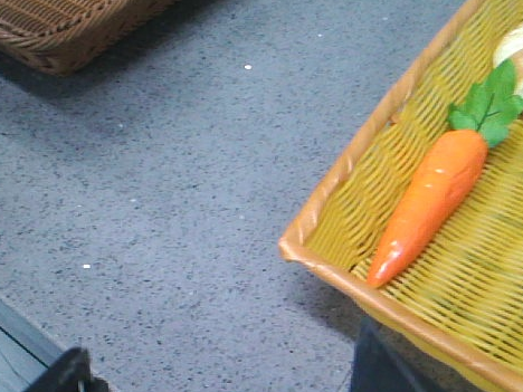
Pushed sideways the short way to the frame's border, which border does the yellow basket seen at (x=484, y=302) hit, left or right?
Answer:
right
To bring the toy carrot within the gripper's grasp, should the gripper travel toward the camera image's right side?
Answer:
yes
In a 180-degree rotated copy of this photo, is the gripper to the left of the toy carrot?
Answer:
no
